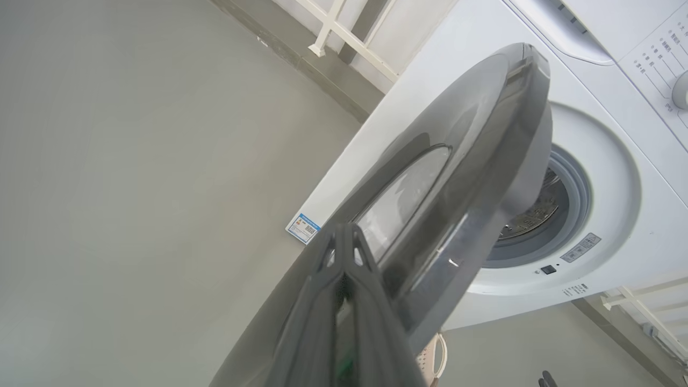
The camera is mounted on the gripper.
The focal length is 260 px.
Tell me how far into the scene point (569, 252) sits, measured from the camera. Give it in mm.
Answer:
approx. 502 millimetres
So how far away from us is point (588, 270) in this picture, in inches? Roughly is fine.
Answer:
approx. 20 inches
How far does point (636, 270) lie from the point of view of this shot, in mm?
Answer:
approx. 477 millimetres
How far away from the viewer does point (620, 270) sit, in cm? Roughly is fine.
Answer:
approx. 49 centimetres
